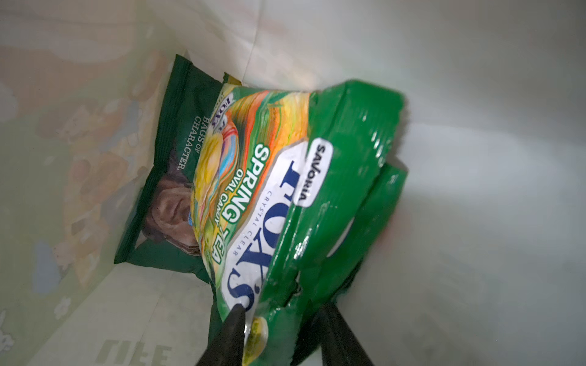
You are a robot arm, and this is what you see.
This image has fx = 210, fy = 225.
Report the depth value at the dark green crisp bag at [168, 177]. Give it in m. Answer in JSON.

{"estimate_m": 0.191}

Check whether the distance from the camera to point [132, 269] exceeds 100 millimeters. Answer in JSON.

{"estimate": true}

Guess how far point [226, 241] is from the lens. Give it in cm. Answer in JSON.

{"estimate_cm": 10.4}

